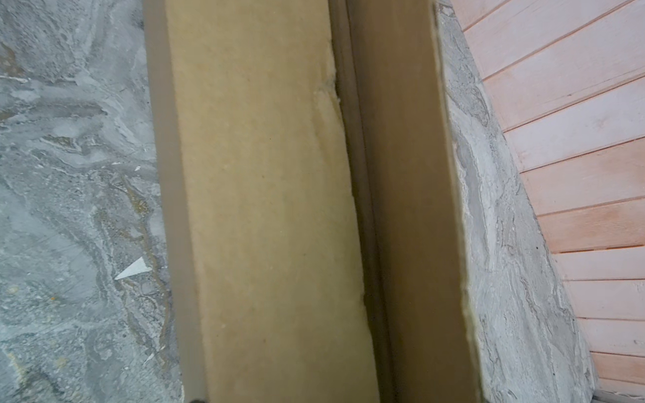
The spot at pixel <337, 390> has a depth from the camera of 9.4 cm.
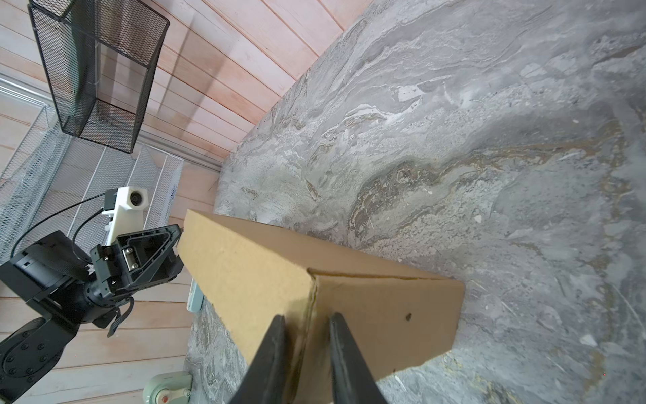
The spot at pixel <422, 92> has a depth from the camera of 26.0 cm.
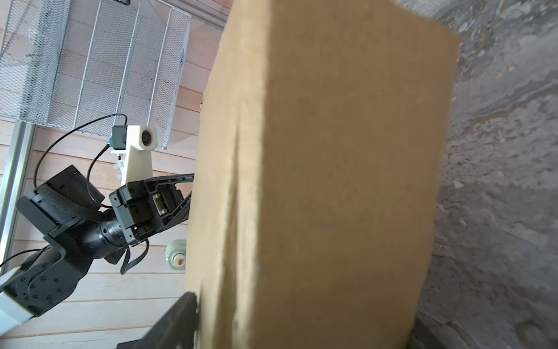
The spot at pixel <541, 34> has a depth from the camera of 10.0 cm.
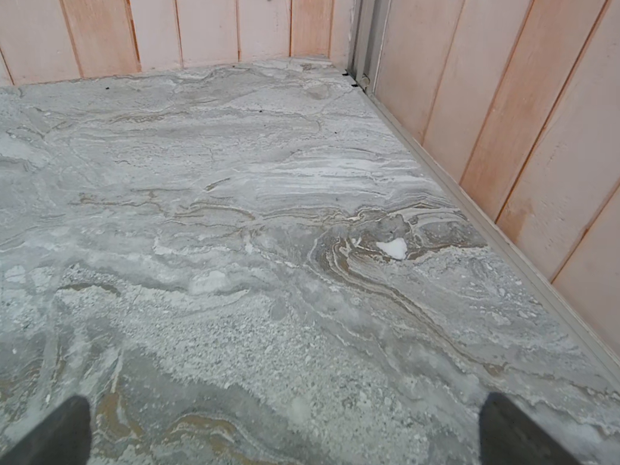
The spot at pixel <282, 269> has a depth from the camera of 27.2 cm.
